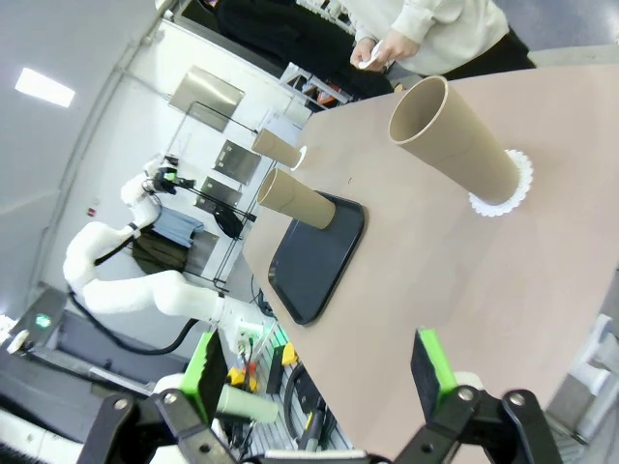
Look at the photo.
**what is distance of the surface at x=427, y=161 to the camera
Answer in inches.**
13.8 in

**Which is closer to the camera if you compare the surface at x=156, y=282 and the surface at x=426, y=307?**
the surface at x=426, y=307

**The surface at x=187, y=155 vs the surface at x=574, y=412: is the first one nearer the camera?**
no

**Along the viewing direction, how far away is the surface at x=233, y=96? Answer in inches.**
166.6 in

**What is the depth value of the surface at x=25, y=236? Answer in inches.**
116.8 in

**Kindly provide the distance between the surface at x=426, y=307 and the surface at x=187, y=155. Answer in inches.**
169.4 in

